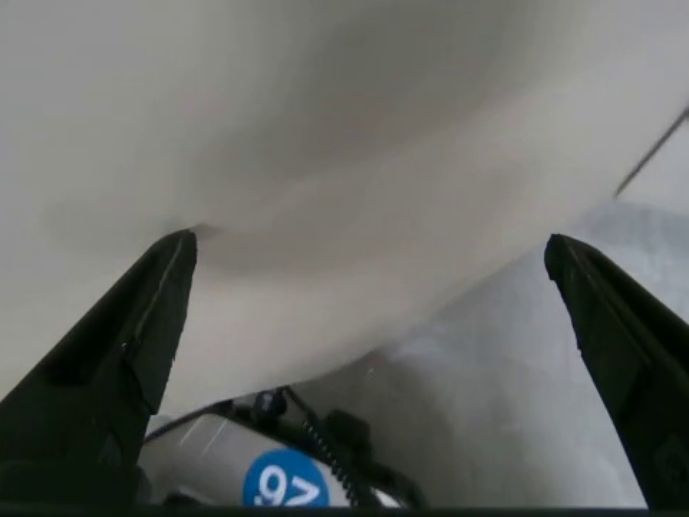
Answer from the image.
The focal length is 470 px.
Q: Between the point at (404, 378) and the point at (157, 467), what's the distance?
Options: 34.4 centimeters | 19.8 centimeters | 6.5 centimeters | 11.4 centimeters
A: 34.4 centimeters
Q: Depth reading at the point at (655, 197)?
Options: 51.9 centimeters | 34.1 centimeters
A: 51.9 centimeters
Q: Give me the range from the camera to the point at (157, 467).
Options: 99.7 centimeters | 51.0 centimeters | 13.4 centimeters | 26.1 centimeters
A: 51.0 centimeters
Q: Guess how far the point at (478, 318) is from the lens.
Options: 67.1 centimeters | 127.3 centimeters
A: 67.1 centimeters
Q: Which is nearer to us in this shot, the point at (287, 435) or the point at (404, 378)?
Options: the point at (404, 378) | the point at (287, 435)
A: the point at (287, 435)
Q: What's the distance to the point at (307, 418) from the camera position?
Options: 50.9 centimeters | 249.8 centimeters | 147.0 centimeters | 86.5 centimeters
A: 50.9 centimeters
Q: Can you estimate how far the point at (458, 359) is from the point at (478, 318)?
Options: 4.0 centimeters | 6.6 centimeters
A: 6.6 centimeters
